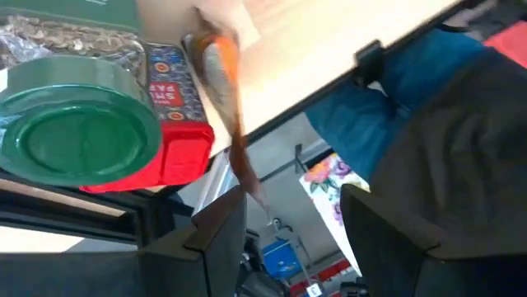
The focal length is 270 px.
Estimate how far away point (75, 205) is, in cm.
25.6
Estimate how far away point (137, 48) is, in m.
0.10
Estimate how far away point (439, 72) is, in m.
0.41
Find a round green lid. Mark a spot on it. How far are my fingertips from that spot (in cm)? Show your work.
Where the fingertips would meet: at (290, 197), depth ≈ 11.0 cm
Round green lid: at (81, 130), depth ≈ 7.9 cm
Ahead = object depth - fingertip depth = 7.9 - 11.0 = -3.1 cm
Right of the fingertips ≈ -6.5 cm
Down from the fingertips ≈ -2.5 cm
Total distance = √(ahead² + right² + down²) = √((-3.1)² + (-6.5)² + (-2.5)²) = 7.6 cm
